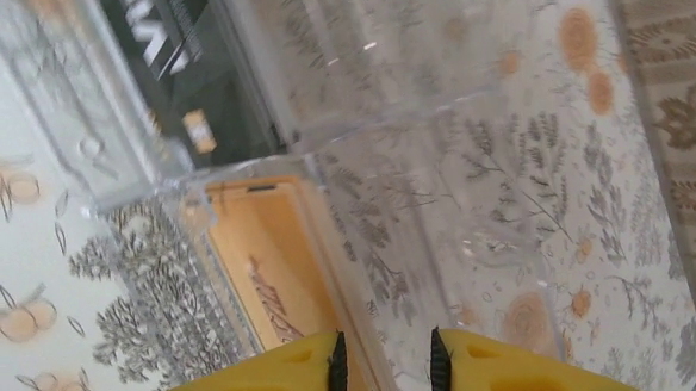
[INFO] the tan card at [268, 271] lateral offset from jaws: 35 mm to the left
